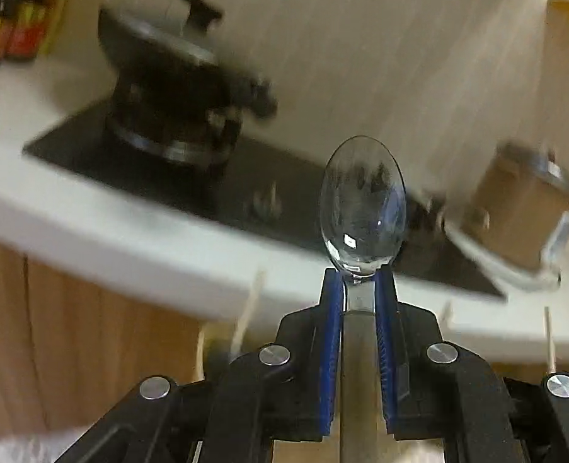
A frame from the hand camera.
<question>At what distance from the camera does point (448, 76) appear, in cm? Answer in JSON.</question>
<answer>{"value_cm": 86.4}</answer>
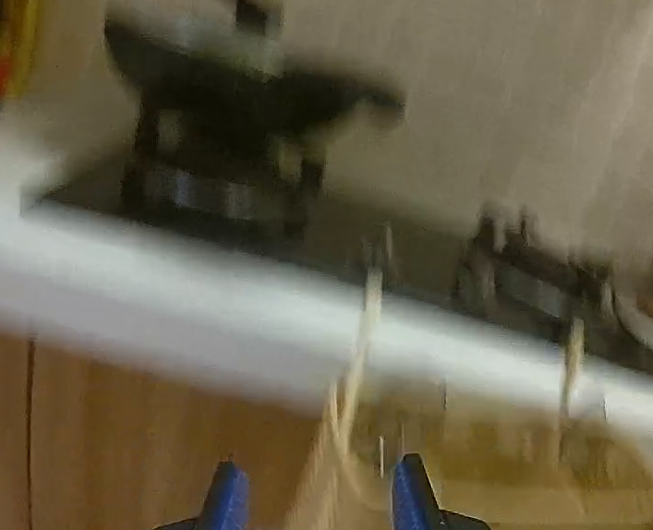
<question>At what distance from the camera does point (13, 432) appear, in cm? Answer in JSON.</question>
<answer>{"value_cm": 39.8}</answer>
